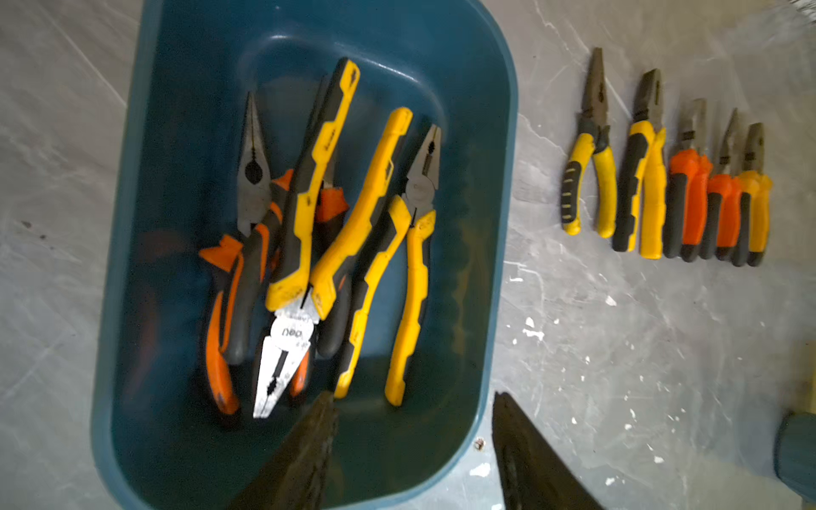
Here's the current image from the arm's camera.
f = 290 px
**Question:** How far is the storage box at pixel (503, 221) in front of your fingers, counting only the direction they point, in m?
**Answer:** Around 0.083 m to go.

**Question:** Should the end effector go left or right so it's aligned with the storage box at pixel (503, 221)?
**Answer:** My answer: right.

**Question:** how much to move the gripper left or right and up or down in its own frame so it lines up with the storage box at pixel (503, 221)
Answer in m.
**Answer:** Shift 0.051 m to the right and 0.029 m up.

